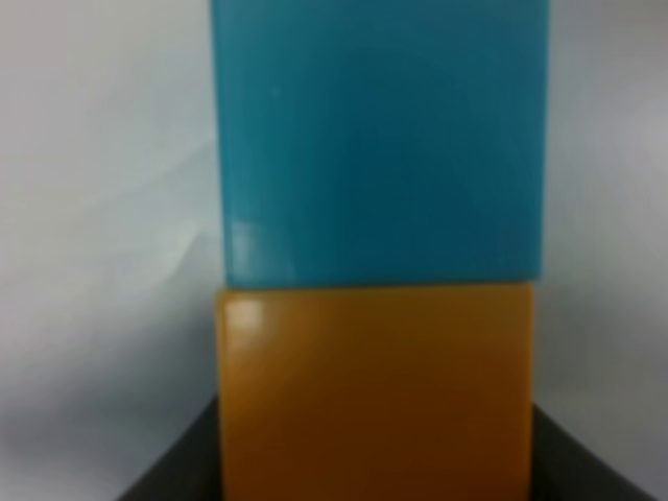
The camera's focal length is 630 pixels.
depth separation the orange block near (x=376, y=396) to point (x=572, y=145) (cm): 4.2
estimated depth of the teal-blue block near (x=381, y=137) (cm): 8.3
further back: point (x=478, y=405) or point (x=36, y=414): point (x=36, y=414)
depth of point (x=254, y=432) (cm): 8.7
point (x=140, y=303) observed depth (cm): 12.5
point (x=402, y=451) camera range (cm): 8.8
measured depth of point (x=439, y=94) (cm): 8.2
